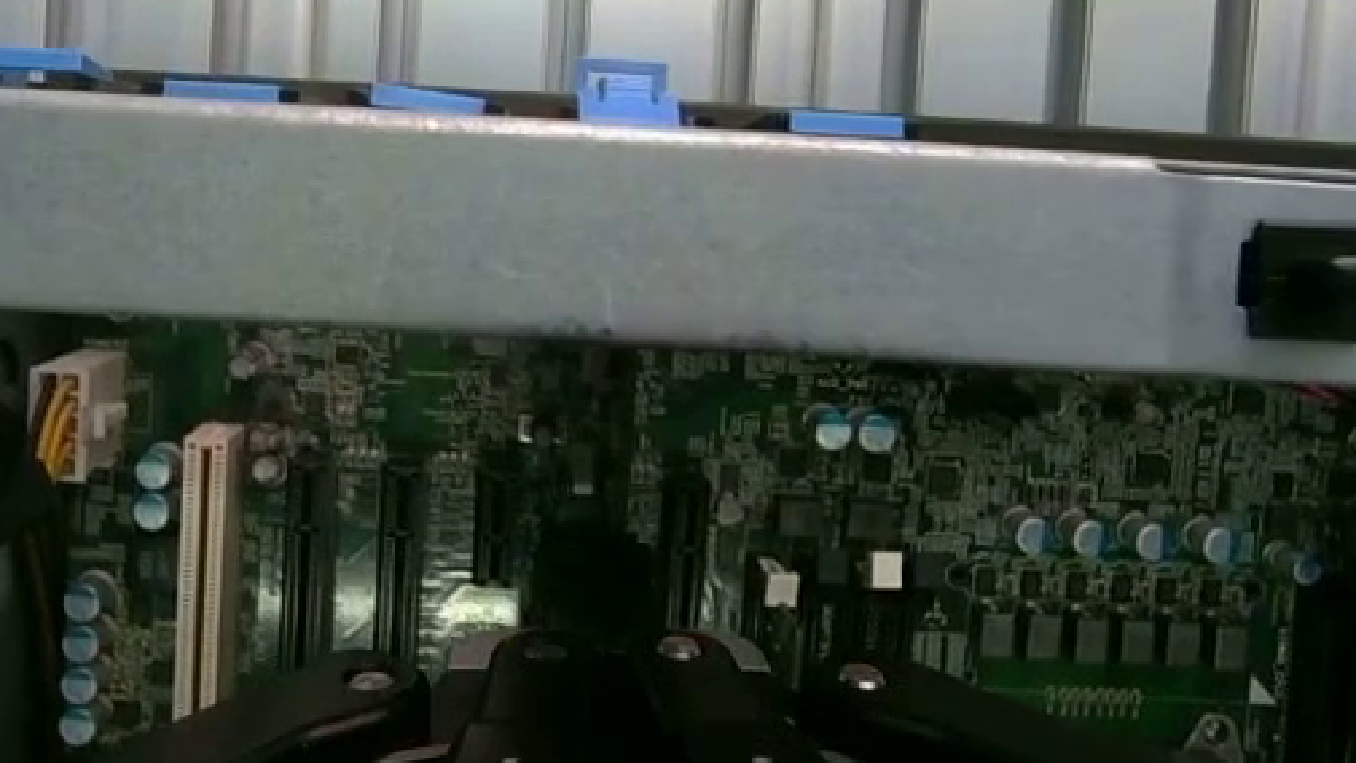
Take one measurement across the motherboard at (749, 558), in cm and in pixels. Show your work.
True size: about 27.2 cm
Edges: (72, 532), (1319, 580)
Size in the image = sqrt((1319 - 72)^2 + (580 - 532)^2) = 1248 px
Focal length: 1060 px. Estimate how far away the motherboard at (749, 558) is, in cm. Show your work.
Distance from the camera = focal length * true size / size in the image = 1060 * 27.2 / 1248 = 23.1 cm
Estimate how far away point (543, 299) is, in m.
0.080
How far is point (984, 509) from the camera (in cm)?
23.3
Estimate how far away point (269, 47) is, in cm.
24.7
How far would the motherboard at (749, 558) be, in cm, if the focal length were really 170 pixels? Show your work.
Distance from the camera = focal length * true size / size in the image = 170 * 27.2 / 1248 = 3.7 cm
